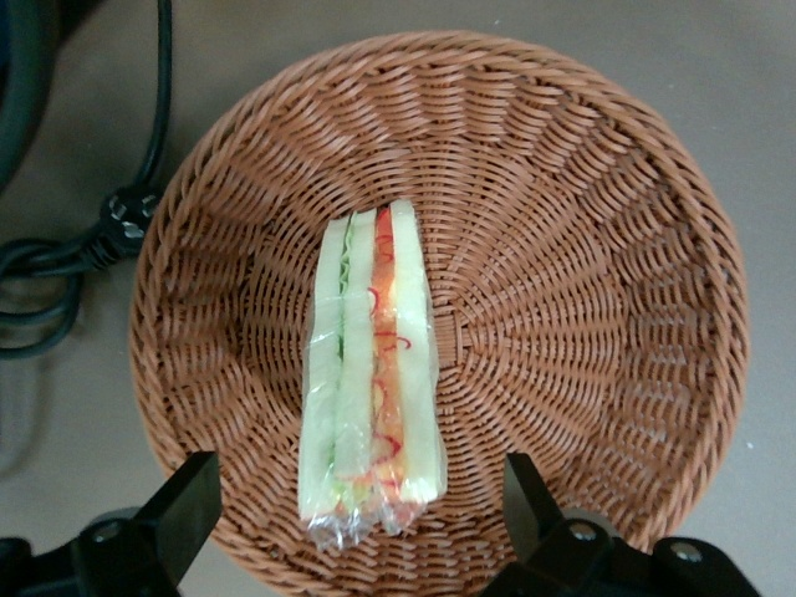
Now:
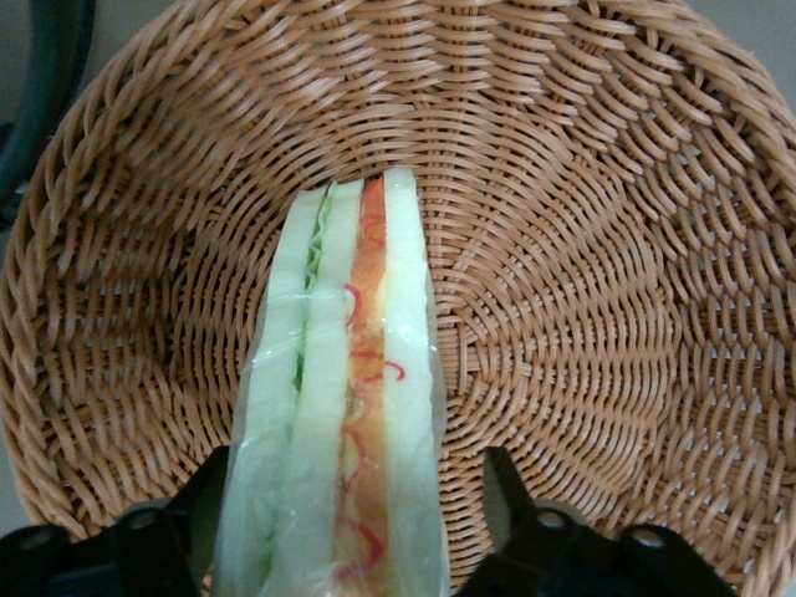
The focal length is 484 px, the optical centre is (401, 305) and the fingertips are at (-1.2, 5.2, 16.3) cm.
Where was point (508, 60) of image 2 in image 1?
[476, 114]
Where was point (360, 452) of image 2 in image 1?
[384, 393]
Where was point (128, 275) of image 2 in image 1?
[210, 290]
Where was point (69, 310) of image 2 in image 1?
[175, 318]
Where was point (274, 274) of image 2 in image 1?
[317, 283]
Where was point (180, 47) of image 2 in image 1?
[244, 132]
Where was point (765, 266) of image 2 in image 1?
[677, 254]
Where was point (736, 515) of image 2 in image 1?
[670, 441]
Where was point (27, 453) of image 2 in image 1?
[156, 418]
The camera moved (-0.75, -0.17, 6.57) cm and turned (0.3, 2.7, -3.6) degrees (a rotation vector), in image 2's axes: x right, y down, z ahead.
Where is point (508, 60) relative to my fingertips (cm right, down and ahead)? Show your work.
Match in image 1: (476, 114)
Lens distortion: small
Without the rotation = (476, 114) rotated by (-0.3, -2.7, 3.6) degrees = (464, 123)
Disparity in y = 123 - 60 = 63 px
Pixels from centre = 123 - 305 = -182 px
Depth = (focal length · move down - pixels from centre · move ahead) / disparity = (484 · (-0.17) - (-182) · 6.57) / 63 = (-82.28 - (-1195.74)) / 63 = 1113.46 / 63 = 17.7 cm
Right of the camera = (x - centre x) · depth / focal length = (508 - 401) · 17.7 / 484 = 3.9 cm
Down from the camera = (y - centre y) · depth / focal length = (60 - 305) · 17.7 / 484 = -9.0 cm
Offset = (right, down, depth) - fingertips = (3.9, -9.0, 17.7) - (-1.2, 5.2, 16.3) = (5.1, -14.2, 1.4) cm
Between the fingers? no
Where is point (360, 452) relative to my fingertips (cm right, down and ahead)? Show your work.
Match in image 1: (384, 393)
Lens distortion: small
Without the rotation = (384, 393) rotated by (-0.3, -2.7, 3.6) degrees = (355, 394)
Disparity in y = 394 - 452 = -58 px
Pixels from centre = 394 - 305 = 89 px
Depth = (focal length · move down - pixels from centre · move ahead) / disparity = (484 · (-0.17) - 89 · 6.57) / (-58) = (-82.28 - 584.73) / (-58) = -667.01 / (-58) = 11.5 cm
Right of the camera = (x - centre x) · depth / focal length = (360 - 401) · 11.5 / 484 = -1.0 cm
Down from the camera = (y - centre y) · depth / focal length = (452 - 305) · 11.5 / 484 = 3.5 cm
Offset = (right, down, depth) - fingertips = (-1.0, 3.5, 11.5) - (-1.2, 5.2, 16.3) = (0.2, -1.7, -4.8) cm
Between the fingers? no
